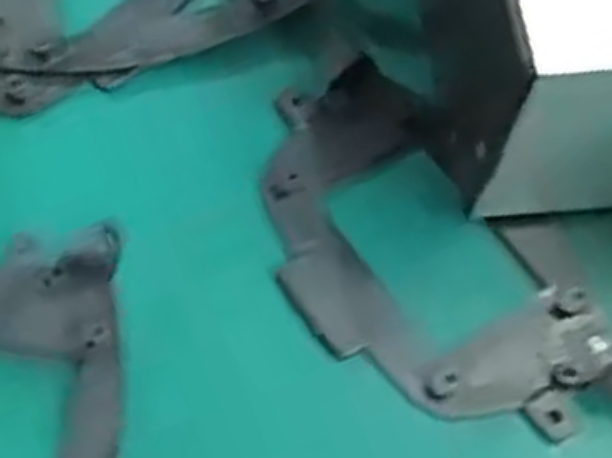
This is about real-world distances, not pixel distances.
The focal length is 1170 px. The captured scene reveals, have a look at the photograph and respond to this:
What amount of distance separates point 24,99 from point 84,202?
0.042m

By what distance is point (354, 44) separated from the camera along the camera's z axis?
1.159 ft

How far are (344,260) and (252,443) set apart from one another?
2.16 inches

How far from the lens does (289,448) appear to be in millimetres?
308

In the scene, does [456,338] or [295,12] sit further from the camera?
[295,12]

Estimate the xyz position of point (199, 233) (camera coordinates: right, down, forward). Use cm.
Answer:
(-2.9, 0.1, 31.8)

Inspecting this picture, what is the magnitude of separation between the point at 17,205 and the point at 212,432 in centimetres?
8.2

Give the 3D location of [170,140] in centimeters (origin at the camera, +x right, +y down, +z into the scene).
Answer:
(-3.8, -2.5, 33.3)

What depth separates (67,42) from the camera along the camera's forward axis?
1.120 feet

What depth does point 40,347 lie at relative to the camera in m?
0.303

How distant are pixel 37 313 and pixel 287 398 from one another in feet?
0.226

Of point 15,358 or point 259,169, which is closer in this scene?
point 15,358

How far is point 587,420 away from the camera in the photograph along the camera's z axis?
31.2 centimetres

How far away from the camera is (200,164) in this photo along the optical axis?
13.01 inches

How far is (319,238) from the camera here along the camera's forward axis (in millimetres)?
323

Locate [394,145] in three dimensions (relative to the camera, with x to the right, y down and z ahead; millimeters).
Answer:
(24, -23, 336)

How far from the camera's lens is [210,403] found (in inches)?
11.99

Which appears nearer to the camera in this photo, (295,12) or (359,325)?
(359,325)

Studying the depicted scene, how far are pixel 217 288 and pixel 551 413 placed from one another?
8.8cm

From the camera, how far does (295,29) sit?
14.03 inches

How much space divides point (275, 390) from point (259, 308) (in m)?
0.022
